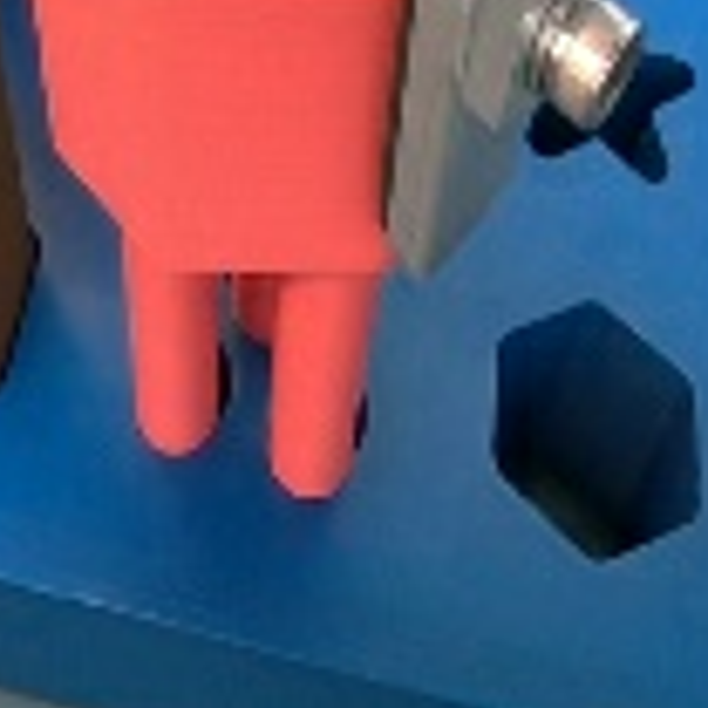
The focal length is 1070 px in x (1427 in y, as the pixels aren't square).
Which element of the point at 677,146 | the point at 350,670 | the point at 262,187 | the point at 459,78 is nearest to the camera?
the point at 459,78

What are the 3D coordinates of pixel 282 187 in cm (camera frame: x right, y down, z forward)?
(-0.9, -1.6, 13.6)

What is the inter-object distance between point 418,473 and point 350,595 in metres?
0.023

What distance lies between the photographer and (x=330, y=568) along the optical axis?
198 millimetres

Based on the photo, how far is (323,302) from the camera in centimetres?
16.4

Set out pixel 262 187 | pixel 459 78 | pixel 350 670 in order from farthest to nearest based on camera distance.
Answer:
pixel 350 670 > pixel 262 187 > pixel 459 78

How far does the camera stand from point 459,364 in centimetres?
21.8

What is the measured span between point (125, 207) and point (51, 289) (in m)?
0.079

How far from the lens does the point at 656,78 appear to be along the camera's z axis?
264 mm

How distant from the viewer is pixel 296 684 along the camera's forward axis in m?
0.198

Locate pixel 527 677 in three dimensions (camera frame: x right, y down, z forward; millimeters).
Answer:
(30, 42, 194)

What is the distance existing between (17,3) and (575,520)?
0.163 meters

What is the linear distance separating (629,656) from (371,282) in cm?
7.5

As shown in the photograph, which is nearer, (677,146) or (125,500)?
(125,500)

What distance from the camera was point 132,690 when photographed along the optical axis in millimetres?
216

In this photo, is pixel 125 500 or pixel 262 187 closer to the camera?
pixel 262 187

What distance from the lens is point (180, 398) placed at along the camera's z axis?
0.188 metres

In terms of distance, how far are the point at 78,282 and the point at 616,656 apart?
0.382ft

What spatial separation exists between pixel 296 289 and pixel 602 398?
10.2 cm

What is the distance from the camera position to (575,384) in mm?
244

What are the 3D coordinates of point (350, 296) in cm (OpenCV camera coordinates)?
(-0.1, -0.7, 16.3)

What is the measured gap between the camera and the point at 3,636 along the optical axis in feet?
0.682

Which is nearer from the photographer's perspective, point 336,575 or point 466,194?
point 466,194
